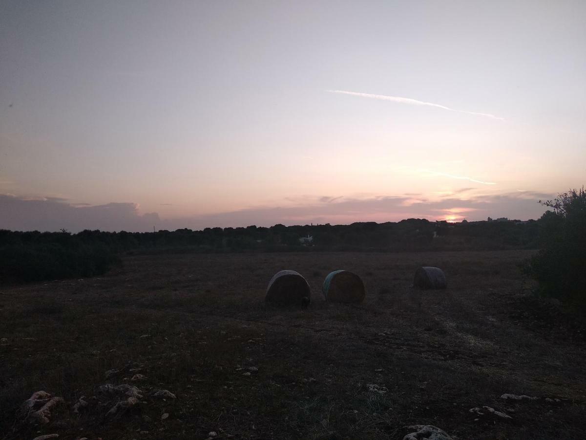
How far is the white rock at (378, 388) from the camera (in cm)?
629.7
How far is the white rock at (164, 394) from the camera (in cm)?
568.8
